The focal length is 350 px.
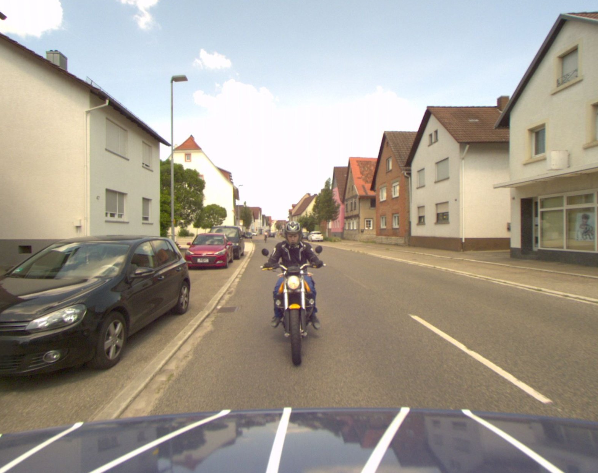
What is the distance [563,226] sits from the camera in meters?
13.1

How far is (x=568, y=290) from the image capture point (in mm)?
8877

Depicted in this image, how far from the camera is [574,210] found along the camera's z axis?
1237 cm

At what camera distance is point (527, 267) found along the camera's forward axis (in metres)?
13.2

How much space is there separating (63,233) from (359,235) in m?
36.2

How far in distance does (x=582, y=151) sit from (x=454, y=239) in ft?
30.8

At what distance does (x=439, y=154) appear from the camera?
22958mm

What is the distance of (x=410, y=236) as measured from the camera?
94.0 feet

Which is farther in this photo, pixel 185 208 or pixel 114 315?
pixel 185 208

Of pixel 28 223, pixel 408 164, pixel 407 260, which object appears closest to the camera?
pixel 28 223

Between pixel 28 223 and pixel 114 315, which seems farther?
pixel 28 223

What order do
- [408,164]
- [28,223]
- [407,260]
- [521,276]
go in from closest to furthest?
1. [521,276]
2. [28,223]
3. [407,260]
4. [408,164]

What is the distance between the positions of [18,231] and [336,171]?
163 feet

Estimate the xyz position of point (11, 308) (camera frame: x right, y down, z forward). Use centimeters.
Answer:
(-301, 75, 353)

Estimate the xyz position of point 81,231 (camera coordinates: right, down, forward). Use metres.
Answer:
(-8.36, -0.18, 13.02)

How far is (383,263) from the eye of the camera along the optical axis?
1707 centimetres

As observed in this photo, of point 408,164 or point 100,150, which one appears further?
point 408,164

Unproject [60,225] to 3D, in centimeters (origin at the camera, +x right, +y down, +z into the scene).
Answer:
(-915, -42, 1298)

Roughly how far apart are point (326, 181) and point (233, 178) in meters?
16.9

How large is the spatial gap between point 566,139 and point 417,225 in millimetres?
14471

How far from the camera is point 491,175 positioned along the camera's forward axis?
20292mm

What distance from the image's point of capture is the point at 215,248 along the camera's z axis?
47.3 feet

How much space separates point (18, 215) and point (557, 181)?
19.7 metres
